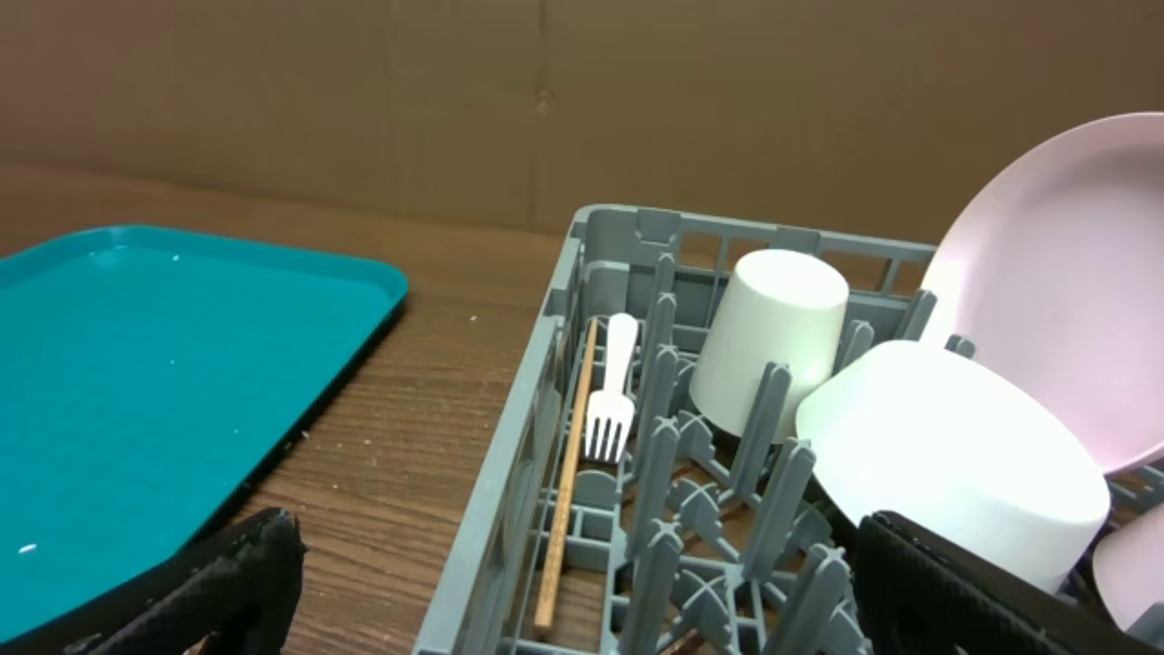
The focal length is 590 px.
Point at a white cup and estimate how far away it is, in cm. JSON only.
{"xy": [777, 324], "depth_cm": 28.7}
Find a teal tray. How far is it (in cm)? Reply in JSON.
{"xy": [184, 335], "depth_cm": 40.5}
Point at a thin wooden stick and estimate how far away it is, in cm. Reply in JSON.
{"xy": [551, 570], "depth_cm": 24.9}
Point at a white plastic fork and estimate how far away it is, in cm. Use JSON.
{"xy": [608, 408], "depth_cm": 32.3}
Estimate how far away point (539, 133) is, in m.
0.568
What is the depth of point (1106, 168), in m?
0.298
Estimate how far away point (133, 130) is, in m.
0.637
